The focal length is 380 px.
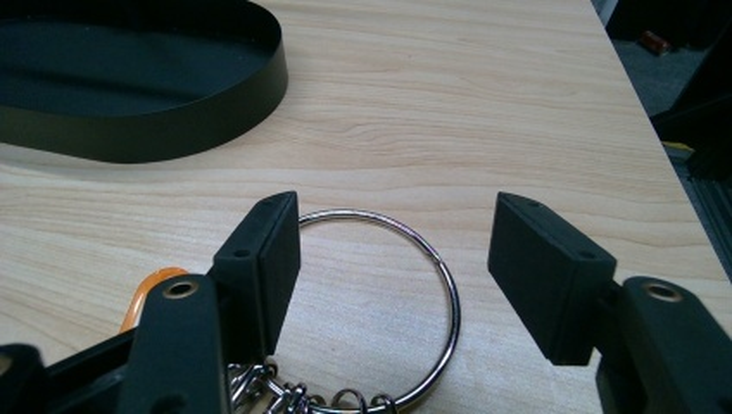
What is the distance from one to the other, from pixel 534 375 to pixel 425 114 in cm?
15.6

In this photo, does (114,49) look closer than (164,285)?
No

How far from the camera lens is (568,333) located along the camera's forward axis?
74 millimetres

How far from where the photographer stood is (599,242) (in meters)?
0.166

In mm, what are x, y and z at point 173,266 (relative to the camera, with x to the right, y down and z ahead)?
(-80, 25, 156)

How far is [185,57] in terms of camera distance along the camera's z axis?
27.2cm

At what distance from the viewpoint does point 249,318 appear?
0.073 m

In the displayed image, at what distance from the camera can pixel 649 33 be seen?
168.2 centimetres

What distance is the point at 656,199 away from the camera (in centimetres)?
18.4

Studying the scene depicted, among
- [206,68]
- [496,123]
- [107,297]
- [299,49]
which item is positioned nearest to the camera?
[107,297]

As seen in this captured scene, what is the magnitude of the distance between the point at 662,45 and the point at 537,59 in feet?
6.222

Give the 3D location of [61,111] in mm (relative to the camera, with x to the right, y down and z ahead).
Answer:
(-189, -59, 231)

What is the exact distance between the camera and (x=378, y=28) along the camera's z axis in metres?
0.315

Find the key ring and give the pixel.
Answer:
[380, 302]

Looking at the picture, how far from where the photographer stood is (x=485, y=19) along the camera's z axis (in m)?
0.329

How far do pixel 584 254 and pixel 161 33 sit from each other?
338 millimetres

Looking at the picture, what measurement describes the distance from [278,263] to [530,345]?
0.332ft

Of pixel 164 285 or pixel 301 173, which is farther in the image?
pixel 301 173
